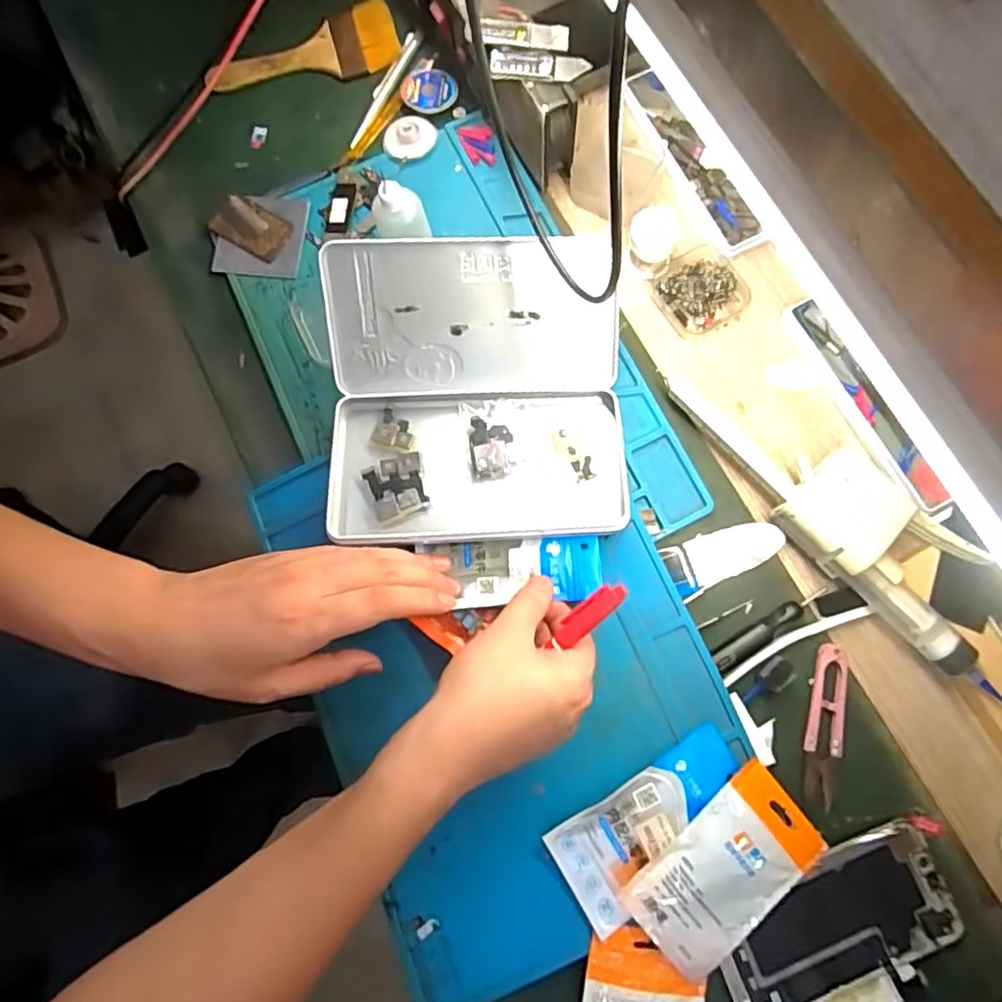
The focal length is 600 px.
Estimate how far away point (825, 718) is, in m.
0.385
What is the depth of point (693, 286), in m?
0.456
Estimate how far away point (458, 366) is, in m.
0.365
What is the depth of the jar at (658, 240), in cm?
45.8
